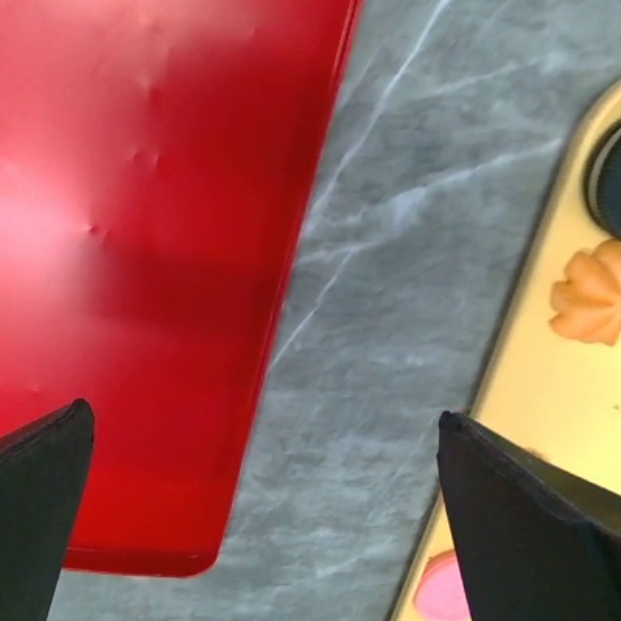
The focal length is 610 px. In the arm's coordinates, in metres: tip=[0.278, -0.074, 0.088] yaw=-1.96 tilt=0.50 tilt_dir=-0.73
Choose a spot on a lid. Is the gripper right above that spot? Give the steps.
Lid: pixel (25, 206)
Spot straight below the gripper: (234, 313)
Offset right in the picture ≈ -0.065 m
Offset up in the picture ≈ 0.040 m
Picture right, in the arm's axes = (cos(yaw), sin(yaw)) = (cos(-1.96), sin(-1.96)) = (-0.379, -0.925)
Picture up, in the arm's axes = (-sin(yaw), cos(yaw)) = (0.925, -0.379)
Move = offset right × picture right + offset up × picture up = -0.065 × (-0.379, -0.925) + 0.040 × (0.925, -0.379) = (0.062, 0.045) m
Target = tip + move = (0.278, -0.074) + (0.062, 0.045) = (0.340, -0.029) m
Distance to move = √(0.062² + 0.045²) = 0.077 m
Lined up (within 0.02 m)? 0.077 ≥ 0.02, so no
